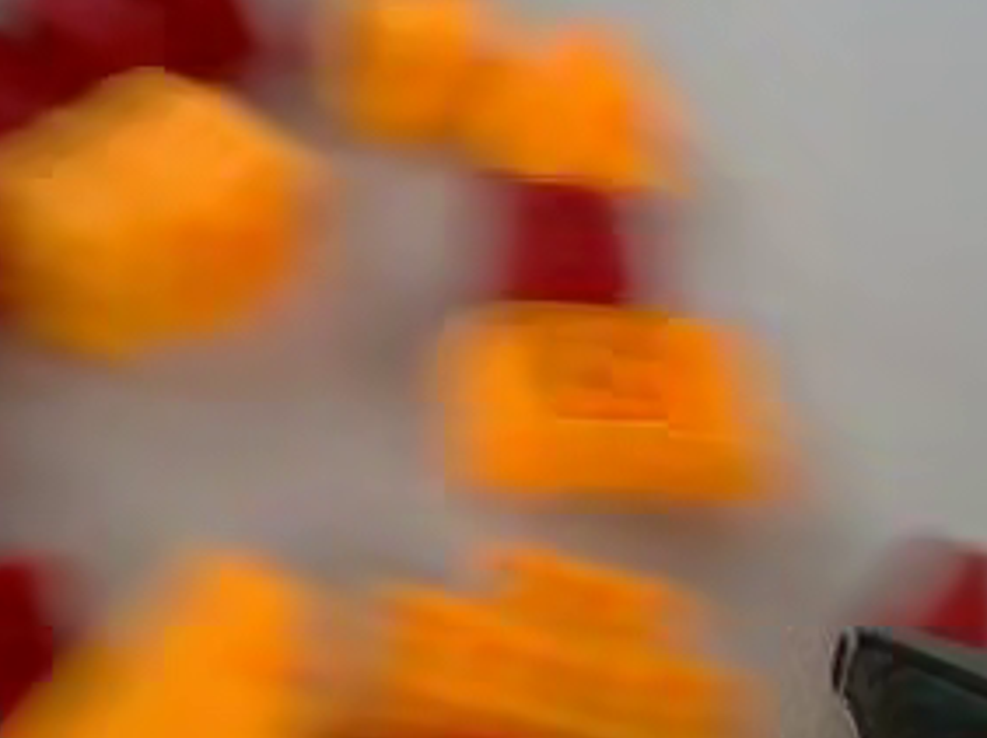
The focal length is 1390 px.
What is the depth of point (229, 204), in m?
0.239
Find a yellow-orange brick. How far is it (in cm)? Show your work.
Pixel: (141, 218)
Endpoints: (5, 290), (283, 136)
Apparent span = √((283 - 5)² + (290 - 136)²) = 318 px
Actual span ≈ 5.7 cm
Distance from the camera = focal length × actual span / apparent span = 1390 × 5.7 / 318 = 24.9 cm
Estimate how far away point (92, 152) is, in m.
0.238
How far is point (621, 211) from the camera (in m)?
0.262
